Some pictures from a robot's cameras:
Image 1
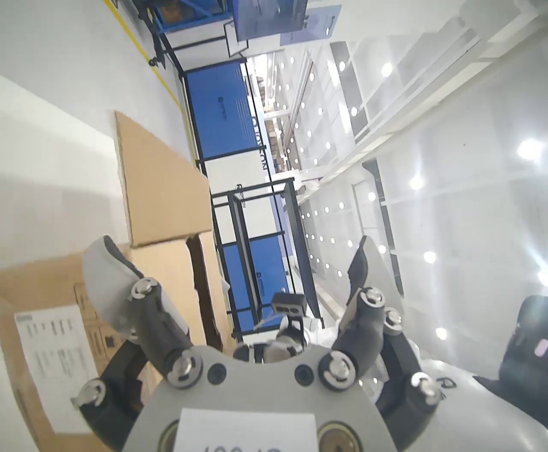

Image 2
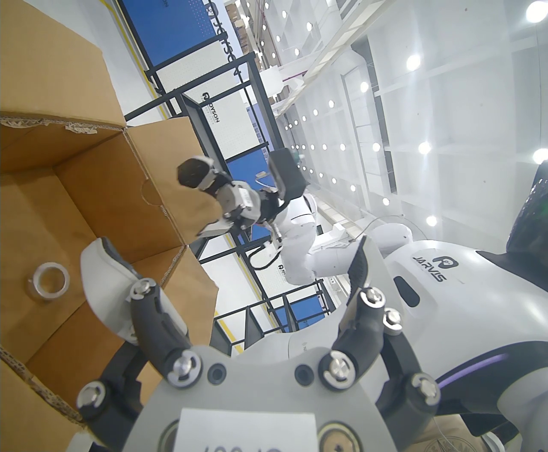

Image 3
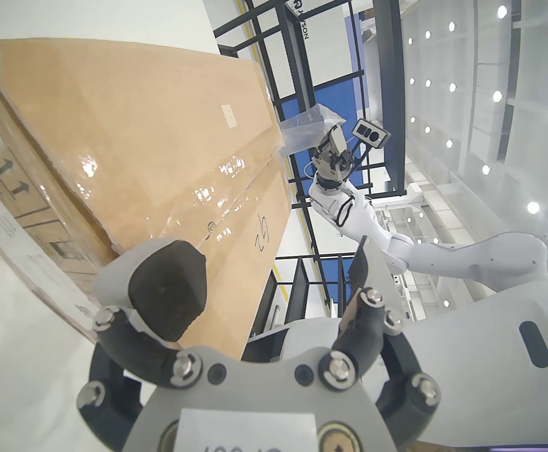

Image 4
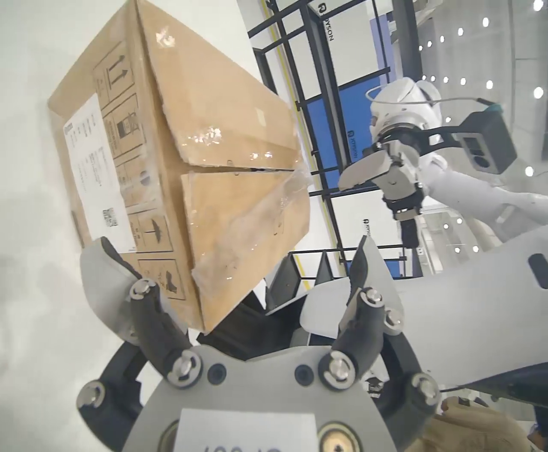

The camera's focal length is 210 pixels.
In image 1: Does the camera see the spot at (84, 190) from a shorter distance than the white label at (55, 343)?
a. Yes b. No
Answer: b.
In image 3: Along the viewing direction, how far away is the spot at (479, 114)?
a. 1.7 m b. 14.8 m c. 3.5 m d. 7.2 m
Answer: c.
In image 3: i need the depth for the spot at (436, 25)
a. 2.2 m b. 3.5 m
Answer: b.
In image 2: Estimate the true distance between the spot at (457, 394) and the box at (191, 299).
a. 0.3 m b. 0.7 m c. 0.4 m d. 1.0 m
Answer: c.
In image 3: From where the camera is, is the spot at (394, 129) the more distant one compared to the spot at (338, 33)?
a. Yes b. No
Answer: b.
